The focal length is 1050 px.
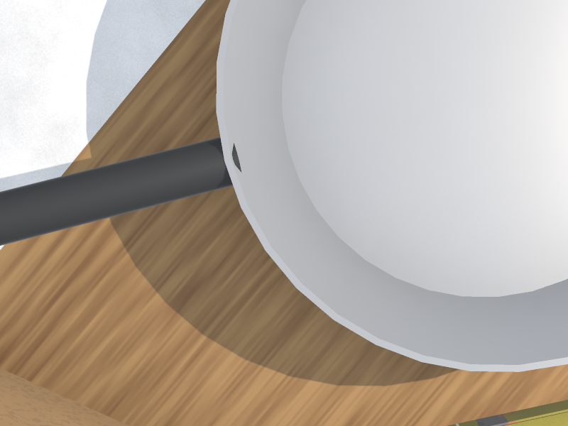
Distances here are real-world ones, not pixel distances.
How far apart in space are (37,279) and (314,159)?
14.2 centimetres

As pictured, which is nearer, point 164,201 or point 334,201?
point 164,201

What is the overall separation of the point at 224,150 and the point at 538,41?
0.155 m

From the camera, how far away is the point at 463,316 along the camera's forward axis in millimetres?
474

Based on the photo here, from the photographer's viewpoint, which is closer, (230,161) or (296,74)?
(230,161)

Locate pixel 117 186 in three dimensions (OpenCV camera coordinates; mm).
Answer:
(-70, -11, 439)

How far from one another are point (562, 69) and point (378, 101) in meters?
0.086

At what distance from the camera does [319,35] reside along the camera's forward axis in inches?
19.01

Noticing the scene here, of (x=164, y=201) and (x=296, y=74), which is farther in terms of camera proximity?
(x=296, y=74)

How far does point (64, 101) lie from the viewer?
0.491 metres

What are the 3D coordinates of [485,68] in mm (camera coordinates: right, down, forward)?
(92, -66, 482)

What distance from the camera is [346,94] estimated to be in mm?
484

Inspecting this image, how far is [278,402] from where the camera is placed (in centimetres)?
49.5

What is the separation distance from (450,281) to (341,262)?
0.054 m

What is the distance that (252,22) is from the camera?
0.456 metres

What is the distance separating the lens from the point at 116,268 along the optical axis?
1.621 ft

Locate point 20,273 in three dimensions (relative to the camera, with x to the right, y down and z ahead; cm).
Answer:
(-12.5, 2.9, 49.5)

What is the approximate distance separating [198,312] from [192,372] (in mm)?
29

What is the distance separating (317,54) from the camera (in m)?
0.483

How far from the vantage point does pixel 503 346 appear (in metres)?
0.457
